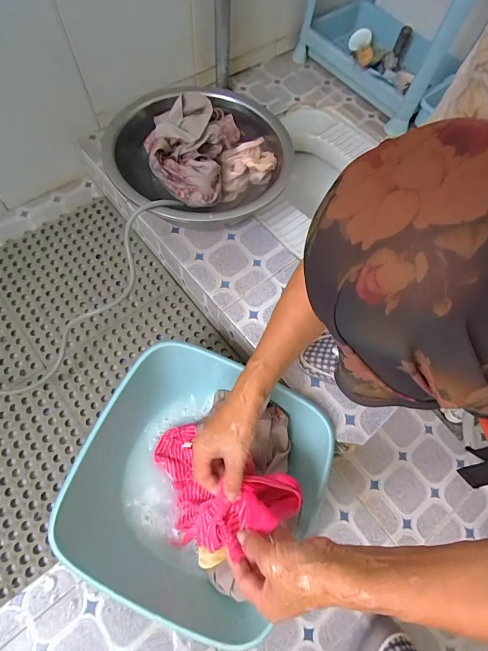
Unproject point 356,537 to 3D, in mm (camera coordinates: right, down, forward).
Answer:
(182, 342, 533)

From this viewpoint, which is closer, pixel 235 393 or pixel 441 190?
pixel 441 190

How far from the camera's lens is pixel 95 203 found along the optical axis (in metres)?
0.77

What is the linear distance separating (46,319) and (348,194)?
66.4 centimetres

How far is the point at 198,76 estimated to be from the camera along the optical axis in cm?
79.7

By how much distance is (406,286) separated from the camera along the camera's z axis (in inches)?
5.42

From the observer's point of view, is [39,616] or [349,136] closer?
[39,616]

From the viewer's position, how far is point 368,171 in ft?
0.50

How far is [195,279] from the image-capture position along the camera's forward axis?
587mm

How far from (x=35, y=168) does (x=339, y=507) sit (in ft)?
3.18

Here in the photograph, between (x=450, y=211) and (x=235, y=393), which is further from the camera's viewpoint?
(x=235, y=393)

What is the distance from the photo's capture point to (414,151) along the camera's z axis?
14.1 centimetres

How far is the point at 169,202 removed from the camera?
0.54 metres

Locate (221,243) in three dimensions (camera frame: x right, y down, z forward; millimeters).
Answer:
(-43, -155, 627)

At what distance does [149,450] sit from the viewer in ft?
1.83

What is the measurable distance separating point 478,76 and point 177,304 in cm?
56.0

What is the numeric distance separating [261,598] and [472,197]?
0.39 m

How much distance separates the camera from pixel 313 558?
0.31 m

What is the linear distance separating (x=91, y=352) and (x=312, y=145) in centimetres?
67.0

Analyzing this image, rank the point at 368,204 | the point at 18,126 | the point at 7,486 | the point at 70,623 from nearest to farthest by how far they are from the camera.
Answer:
the point at 368,204, the point at 70,623, the point at 7,486, the point at 18,126

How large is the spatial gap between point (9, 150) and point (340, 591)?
38.56 inches

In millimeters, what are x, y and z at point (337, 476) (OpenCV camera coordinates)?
(162, 261, 572)

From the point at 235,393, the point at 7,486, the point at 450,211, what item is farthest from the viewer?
the point at 7,486
